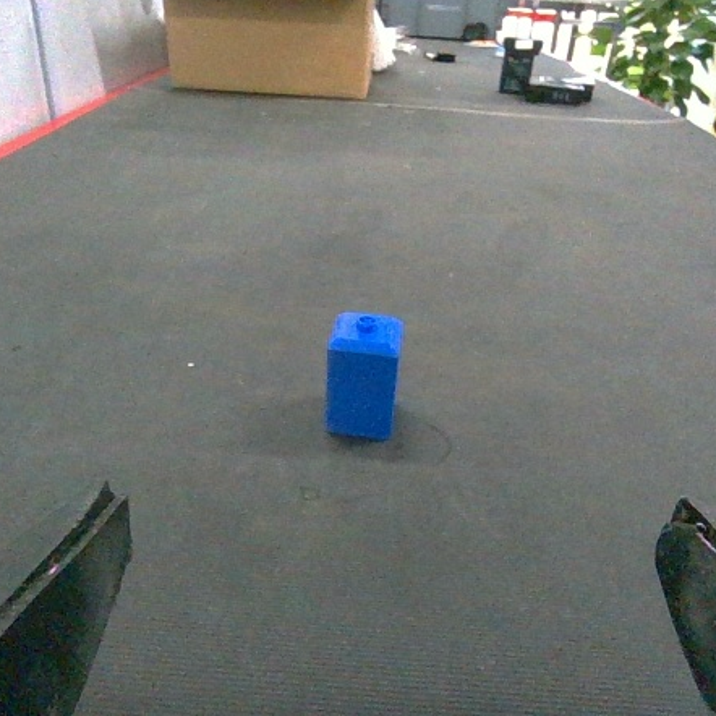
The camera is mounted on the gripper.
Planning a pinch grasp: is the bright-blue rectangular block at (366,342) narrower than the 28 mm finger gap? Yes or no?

no

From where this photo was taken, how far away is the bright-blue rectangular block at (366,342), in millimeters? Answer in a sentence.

Seen from the camera, the bright-blue rectangular block at (366,342) lies at a depth of 411 mm.

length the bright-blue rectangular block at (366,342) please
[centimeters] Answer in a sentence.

The overall length of the bright-blue rectangular block at (366,342) works out to 8.1 cm.

